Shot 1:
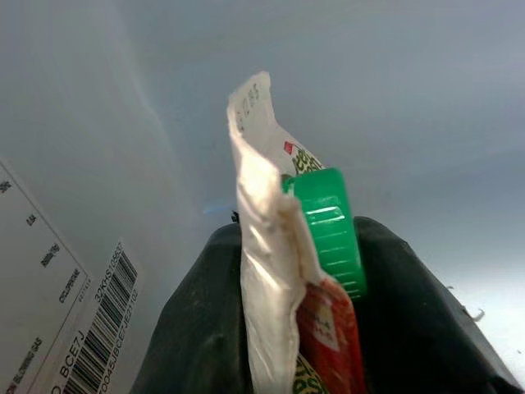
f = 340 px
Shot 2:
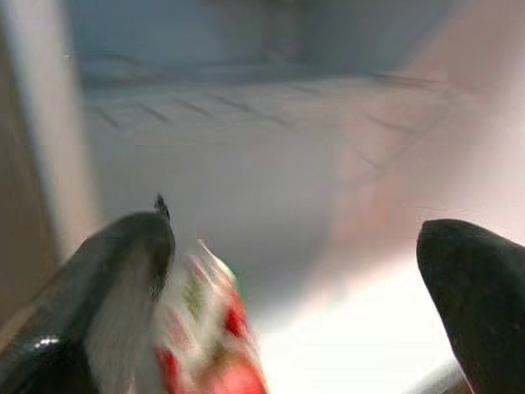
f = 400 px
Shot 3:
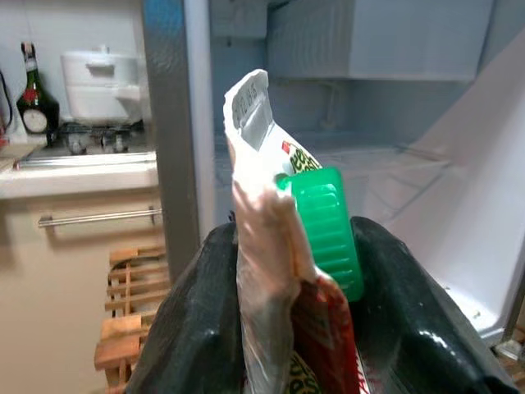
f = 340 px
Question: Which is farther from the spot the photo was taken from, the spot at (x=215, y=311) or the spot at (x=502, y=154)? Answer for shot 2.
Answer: spot at (x=502, y=154)

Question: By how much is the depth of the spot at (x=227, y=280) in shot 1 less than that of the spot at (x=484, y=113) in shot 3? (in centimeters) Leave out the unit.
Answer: 32.4

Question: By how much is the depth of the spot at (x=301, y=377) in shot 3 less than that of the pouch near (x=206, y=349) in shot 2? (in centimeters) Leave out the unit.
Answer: 15.6

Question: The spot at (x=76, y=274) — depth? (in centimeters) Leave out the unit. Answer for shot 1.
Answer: 8.6

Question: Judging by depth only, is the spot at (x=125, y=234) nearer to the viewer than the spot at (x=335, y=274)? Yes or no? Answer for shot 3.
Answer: no

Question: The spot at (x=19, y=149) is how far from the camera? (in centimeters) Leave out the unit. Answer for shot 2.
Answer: 10.0

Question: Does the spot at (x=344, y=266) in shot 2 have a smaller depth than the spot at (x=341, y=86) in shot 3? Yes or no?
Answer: yes

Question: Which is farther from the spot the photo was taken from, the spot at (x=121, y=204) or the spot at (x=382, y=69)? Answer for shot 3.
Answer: spot at (x=121, y=204)

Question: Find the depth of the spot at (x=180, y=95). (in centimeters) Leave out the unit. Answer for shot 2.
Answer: 31.5

